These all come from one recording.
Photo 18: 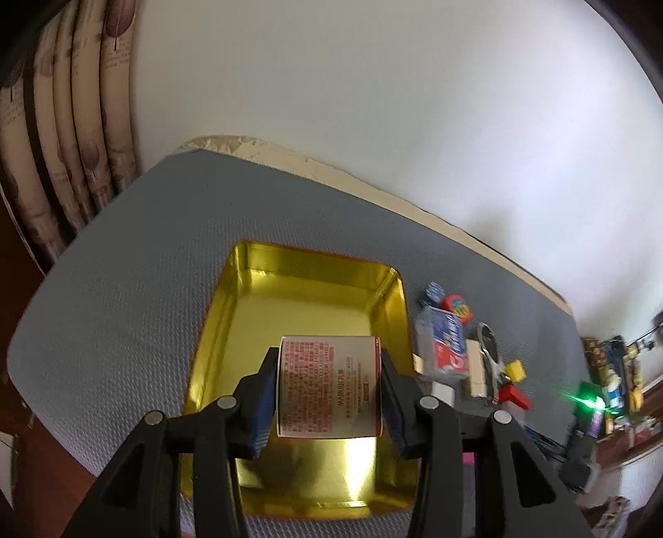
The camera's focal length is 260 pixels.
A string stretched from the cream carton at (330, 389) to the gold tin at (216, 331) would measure 15.3 cm.
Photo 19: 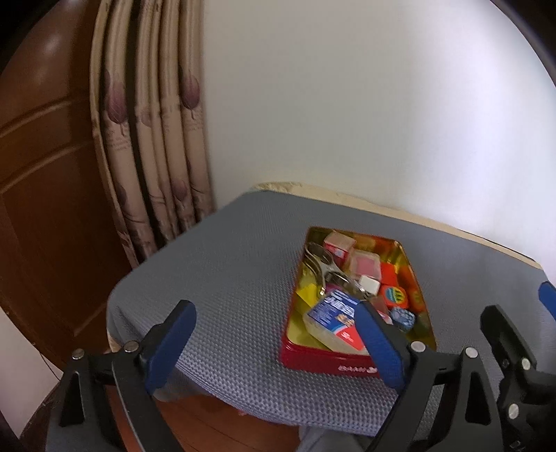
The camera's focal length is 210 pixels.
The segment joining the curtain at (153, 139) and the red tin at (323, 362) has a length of 73.1 cm.
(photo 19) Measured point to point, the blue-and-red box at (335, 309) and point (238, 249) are 23.4 cm apart.
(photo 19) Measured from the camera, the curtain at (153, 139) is 55.9 cm away.
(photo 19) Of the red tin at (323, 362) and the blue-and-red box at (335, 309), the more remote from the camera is the blue-and-red box.
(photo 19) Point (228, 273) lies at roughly 34.5 cm from the camera.
